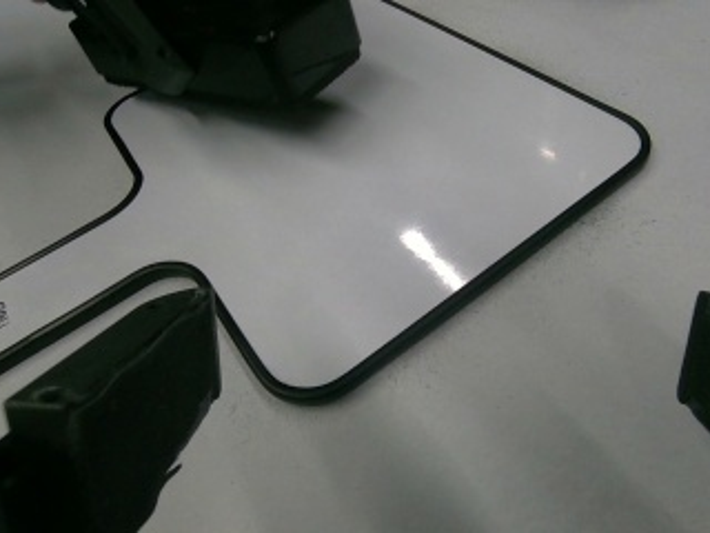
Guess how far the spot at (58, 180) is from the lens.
229 mm
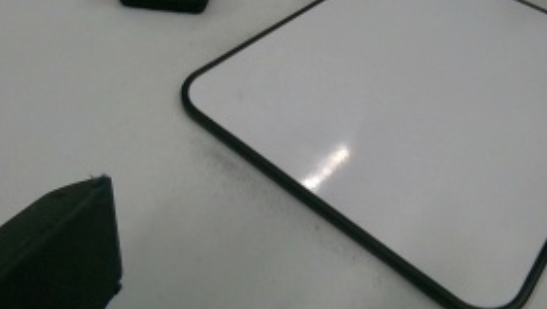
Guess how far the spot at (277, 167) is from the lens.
176 mm
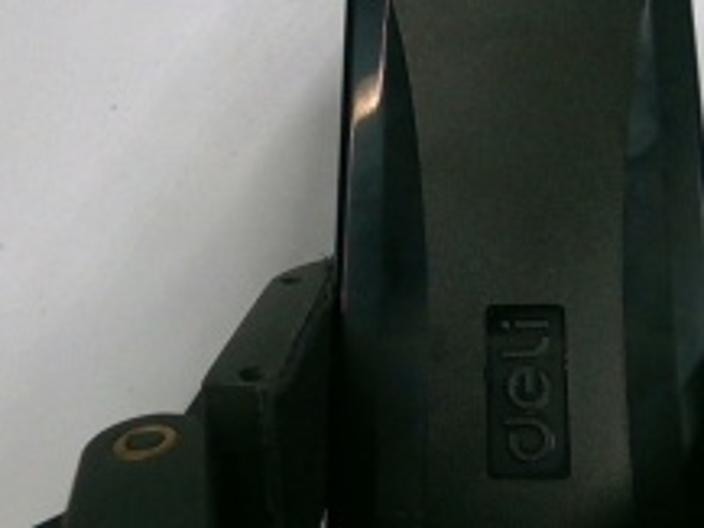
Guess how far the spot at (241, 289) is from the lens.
135 mm
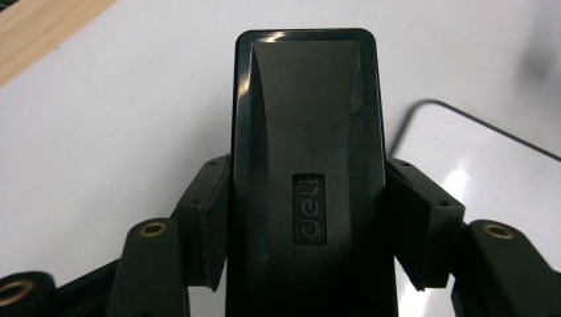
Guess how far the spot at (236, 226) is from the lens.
76 mm
